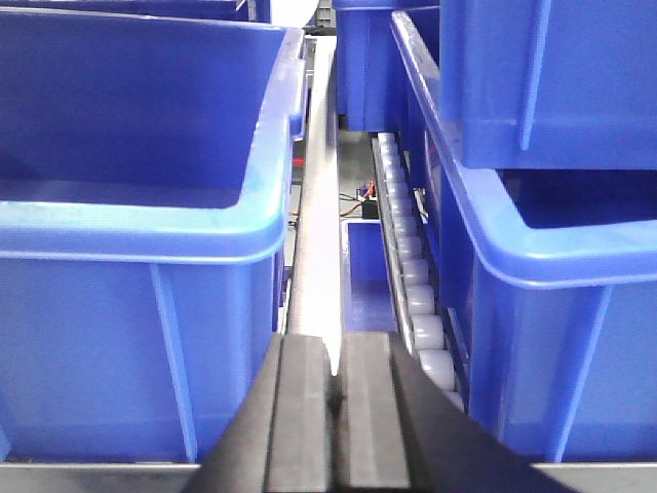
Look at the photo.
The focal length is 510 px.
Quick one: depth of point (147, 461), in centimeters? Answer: 27 cm.
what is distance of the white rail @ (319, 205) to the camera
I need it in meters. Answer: 0.51 m.
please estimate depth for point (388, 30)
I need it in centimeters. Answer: 61 cm.
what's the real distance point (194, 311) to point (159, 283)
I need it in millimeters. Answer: 22 mm.
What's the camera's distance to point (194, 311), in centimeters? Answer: 21 cm.
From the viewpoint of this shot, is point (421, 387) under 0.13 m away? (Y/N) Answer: Y.
